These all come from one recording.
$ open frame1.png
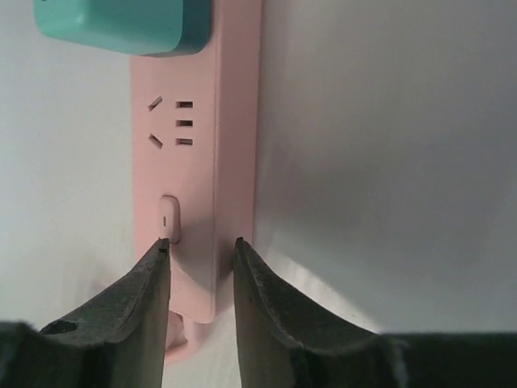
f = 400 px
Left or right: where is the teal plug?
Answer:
Left
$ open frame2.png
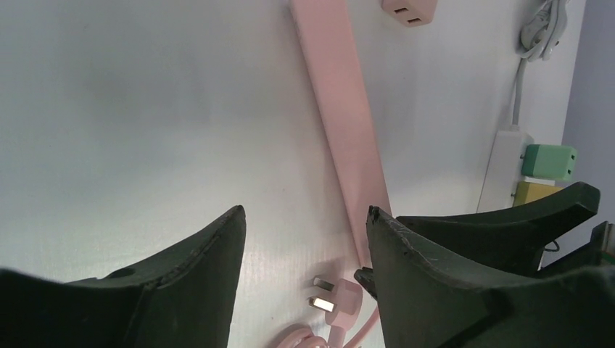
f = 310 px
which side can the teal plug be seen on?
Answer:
Right
